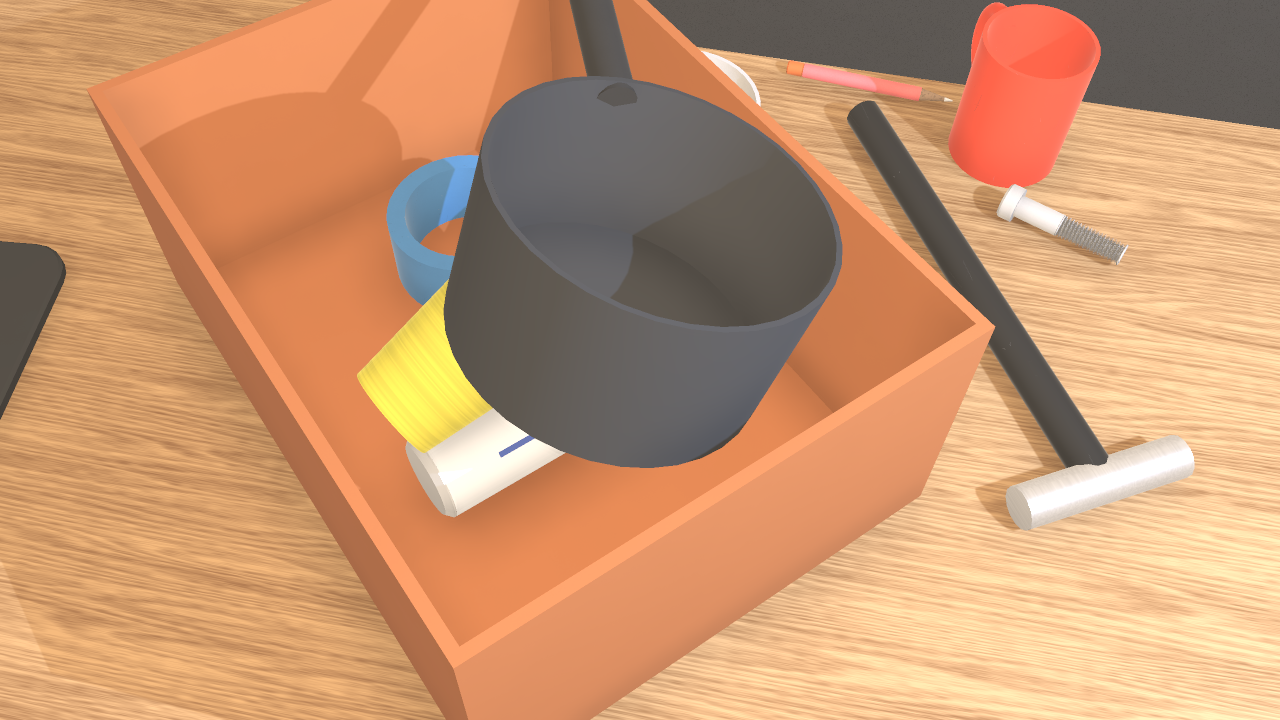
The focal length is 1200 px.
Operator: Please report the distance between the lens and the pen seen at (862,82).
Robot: 912 mm
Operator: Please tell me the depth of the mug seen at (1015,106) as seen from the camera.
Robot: 805 mm
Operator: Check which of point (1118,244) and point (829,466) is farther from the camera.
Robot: point (1118,244)
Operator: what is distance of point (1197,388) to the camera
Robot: 768 mm
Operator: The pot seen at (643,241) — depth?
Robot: 656 mm
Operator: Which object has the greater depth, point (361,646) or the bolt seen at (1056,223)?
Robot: the bolt seen at (1056,223)
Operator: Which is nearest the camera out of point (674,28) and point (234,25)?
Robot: point (674,28)
